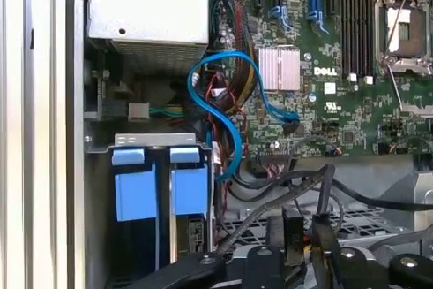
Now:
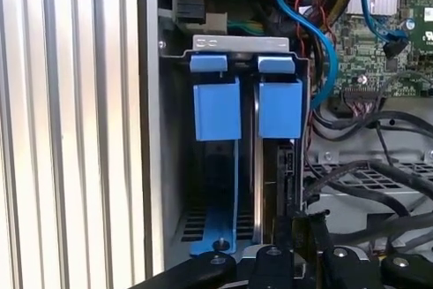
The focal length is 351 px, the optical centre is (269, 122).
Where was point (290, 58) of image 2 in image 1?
[196, 149]
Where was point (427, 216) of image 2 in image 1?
hidden
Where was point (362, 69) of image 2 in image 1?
[275, 135]
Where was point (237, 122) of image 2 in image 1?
[153, 202]
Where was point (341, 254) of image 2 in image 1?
on the gripper
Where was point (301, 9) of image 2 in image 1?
[217, 91]
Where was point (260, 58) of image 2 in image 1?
[172, 150]
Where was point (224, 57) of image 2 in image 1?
[141, 152]
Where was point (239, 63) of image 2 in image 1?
[155, 151]
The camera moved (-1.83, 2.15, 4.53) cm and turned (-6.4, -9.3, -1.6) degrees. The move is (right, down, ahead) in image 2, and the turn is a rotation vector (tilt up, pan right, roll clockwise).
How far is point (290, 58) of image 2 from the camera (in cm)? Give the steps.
Match in image 1: (196, 149)
Lens distortion: small
With the camera's turn undone = (196, 149) rotated by (6.4, 9.3, 1.6) degrees = (254, 108)
Parallax in y = 108 - 58 = 50 px
Pixels from centre = 108 - 122 = -14 px
Depth = (focal length * move down - pixels from centre * move ahead) / parallax = (351 * 2.15 - (-14) * 4.53) / 50 = (754.65 - (-63.42)) / 50 = 818.07 / 50 = 16.4 cm
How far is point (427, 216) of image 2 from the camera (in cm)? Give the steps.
Match in image 1: hidden, so can't triangulate
Depth ~ 22.9 cm
